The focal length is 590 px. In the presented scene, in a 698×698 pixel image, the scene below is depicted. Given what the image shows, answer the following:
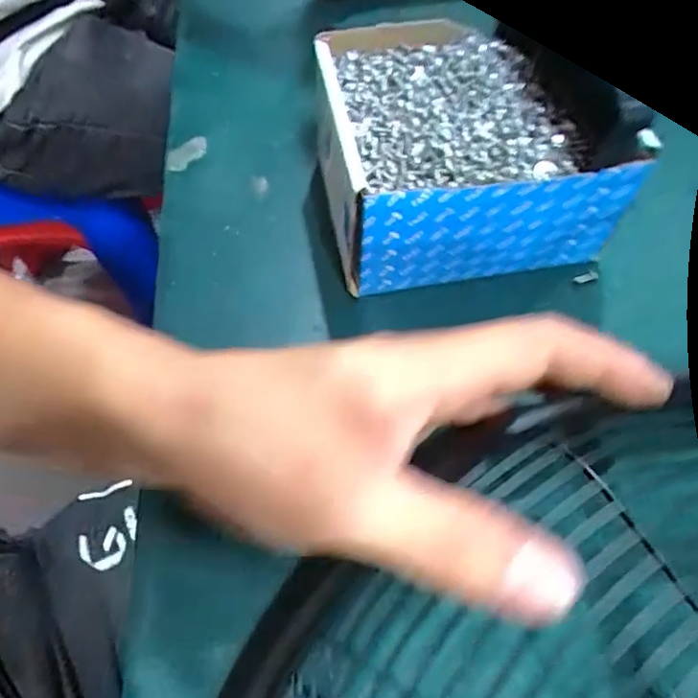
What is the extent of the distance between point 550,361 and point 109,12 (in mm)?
599

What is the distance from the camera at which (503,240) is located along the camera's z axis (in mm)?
269

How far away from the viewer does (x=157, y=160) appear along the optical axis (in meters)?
0.575

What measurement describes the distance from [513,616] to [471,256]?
6.76 inches

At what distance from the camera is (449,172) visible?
0.258m

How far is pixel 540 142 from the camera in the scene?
257 millimetres

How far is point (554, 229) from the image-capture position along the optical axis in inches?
10.67

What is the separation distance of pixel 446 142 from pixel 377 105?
0.117 ft

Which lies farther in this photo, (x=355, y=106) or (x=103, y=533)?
(x=103, y=533)

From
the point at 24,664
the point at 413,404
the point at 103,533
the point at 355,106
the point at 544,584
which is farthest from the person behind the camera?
the point at 103,533

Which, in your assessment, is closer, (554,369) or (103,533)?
(554,369)

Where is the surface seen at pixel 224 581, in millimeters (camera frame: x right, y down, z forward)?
(-49, 91, 229)

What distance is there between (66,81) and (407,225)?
422 mm

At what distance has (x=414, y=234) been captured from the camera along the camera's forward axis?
0.837 ft

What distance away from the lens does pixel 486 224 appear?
0.257m

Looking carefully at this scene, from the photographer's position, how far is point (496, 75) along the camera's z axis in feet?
0.915

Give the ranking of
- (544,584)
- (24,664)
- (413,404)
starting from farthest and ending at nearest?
(24,664)
(413,404)
(544,584)

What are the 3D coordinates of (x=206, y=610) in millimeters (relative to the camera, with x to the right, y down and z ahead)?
(-55, 100, 225)

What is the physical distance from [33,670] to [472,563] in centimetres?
30.6

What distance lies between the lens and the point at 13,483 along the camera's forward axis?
2.403 feet

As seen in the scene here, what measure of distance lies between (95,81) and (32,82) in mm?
69

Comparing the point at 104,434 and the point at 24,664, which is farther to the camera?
the point at 24,664

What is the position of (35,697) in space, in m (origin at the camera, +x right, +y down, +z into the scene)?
(-0.171, 0.190, 0.319)
